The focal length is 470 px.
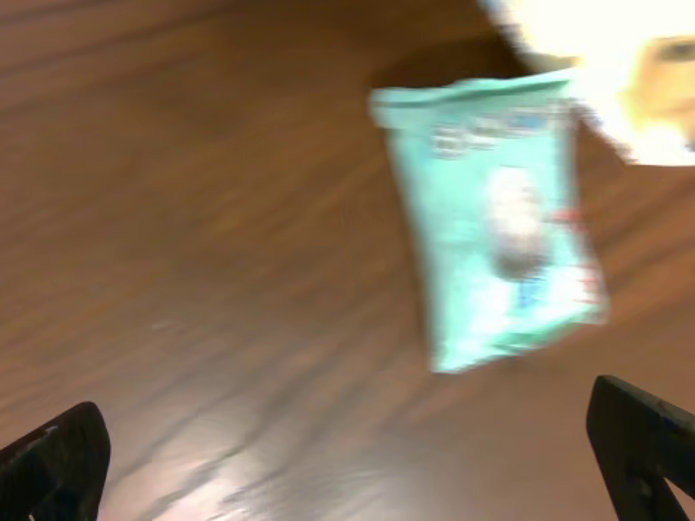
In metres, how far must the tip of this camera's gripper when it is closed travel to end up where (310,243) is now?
0.124

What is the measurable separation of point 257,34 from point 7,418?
0.657 feet

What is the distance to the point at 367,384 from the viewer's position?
0.736ft

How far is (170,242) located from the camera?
20.2 centimetres

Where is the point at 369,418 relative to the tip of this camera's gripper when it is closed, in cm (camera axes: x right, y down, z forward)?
(1.4, 4.2, 13.2)

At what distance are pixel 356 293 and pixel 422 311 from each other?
33 mm

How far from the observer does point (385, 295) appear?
22.0 cm

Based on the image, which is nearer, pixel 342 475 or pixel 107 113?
pixel 107 113

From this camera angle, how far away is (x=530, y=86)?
206 mm

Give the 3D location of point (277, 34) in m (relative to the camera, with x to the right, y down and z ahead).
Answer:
(-0.030, -0.097, 0.198)

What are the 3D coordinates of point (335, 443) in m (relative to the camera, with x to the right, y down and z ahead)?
(-0.006, 0.088, 0.225)

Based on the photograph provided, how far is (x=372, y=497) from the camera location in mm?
232

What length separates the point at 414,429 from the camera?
230 millimetres

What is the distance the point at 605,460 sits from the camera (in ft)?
0.283

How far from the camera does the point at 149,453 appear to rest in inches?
8.35

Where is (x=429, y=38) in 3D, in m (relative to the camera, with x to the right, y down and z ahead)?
(0.036, -0.098, 0.207)

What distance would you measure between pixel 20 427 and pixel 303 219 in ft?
0.511

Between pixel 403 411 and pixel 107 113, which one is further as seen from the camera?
pixel 403 411

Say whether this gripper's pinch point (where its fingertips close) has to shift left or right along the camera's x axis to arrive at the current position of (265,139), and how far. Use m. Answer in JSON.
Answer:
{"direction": "left", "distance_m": 0.032}

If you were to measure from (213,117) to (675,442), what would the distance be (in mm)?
188

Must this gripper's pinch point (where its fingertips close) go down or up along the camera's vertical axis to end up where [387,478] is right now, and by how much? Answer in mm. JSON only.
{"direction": "down", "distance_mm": 73}

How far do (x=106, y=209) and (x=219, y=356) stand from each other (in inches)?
3.19

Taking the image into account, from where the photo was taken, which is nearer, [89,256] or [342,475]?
[89,256]

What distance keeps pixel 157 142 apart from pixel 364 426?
0.526ft

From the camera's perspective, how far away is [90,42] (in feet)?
0.617
